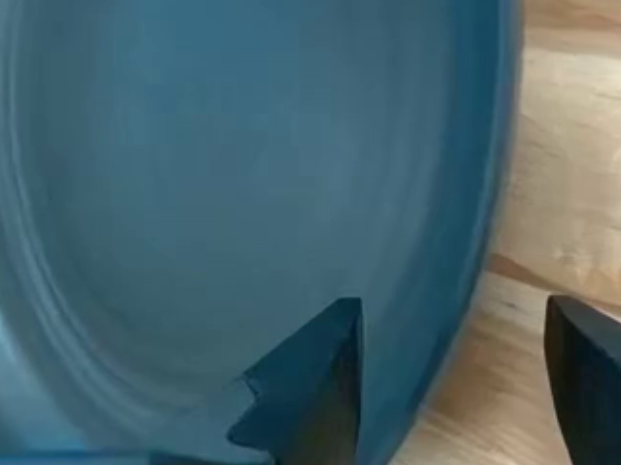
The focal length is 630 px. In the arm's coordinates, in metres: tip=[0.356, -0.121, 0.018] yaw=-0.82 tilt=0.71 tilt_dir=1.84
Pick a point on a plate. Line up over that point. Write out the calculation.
Plate: at (201, 47)
Spot straight below the gripper: (535, 301)
Gap right in the picture ≈ -0.101 m
Gap up in the picture ≈ 0.062 m
Picture right, in the arm's axes = (cos(yaw), sin(yaw)) = (cos(-0.82), sin(-0.82)) = (0.682, -0.731)
Picture up, in the arm's axes = (-sin(yaw), cos(yaw)) = (0.731, 0.682)
Move = gap right · picture right + gap up · picture up = -0.101 · (0.682, -0.731) + 0.062 · (0.731, 0.682) = (-0.024, 0.116) m
Target = tip + move = (0.356, -0.121) + (-0.024, 0.116) = (0.332, -0.005) m
Distance to move = √((-0.024)² + 0.116²) = 0.118 m
Already lined up (within 0.02 m)? 0.118 ≥ 0.02, so no
